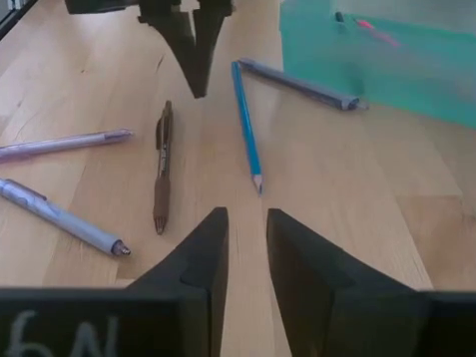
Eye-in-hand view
> To wedge a folded napkin into the gap between the dark brown pen at <165, 123> and the blue-grey pen at <10, 188>, which side of the blue-grey pen at <10, 188> should it go against, from the camera's view: left or right?
right
> If I drag the dark brown pen at <165, 123> straight away from the blue-grey pen at <10, 188>, which way does it move in the image, left or right?
right
